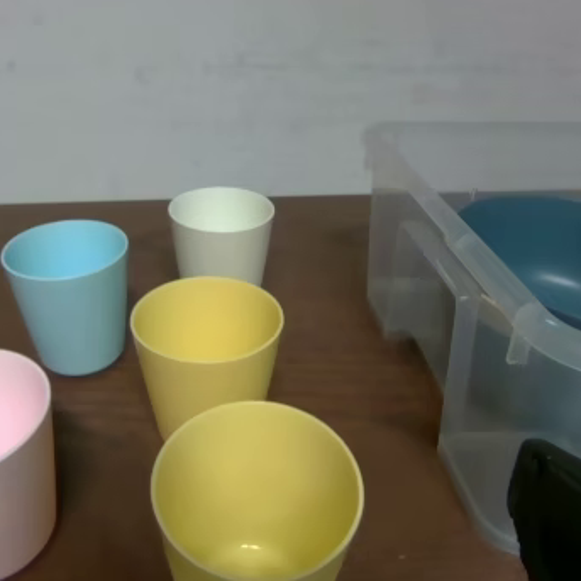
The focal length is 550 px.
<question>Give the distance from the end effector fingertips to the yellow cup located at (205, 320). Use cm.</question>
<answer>About 22.7 cm.</answer>
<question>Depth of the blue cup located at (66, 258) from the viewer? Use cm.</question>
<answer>About 37.6 cm.</answer>
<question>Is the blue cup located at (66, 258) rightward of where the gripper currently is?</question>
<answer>Nope.</answer>
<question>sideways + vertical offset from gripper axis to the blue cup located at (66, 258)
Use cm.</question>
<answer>Left 11.7 cm, down 8.2 cm.</answer>
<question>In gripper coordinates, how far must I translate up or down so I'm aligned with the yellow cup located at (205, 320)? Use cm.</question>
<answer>Down 9.2 cm.</answer>
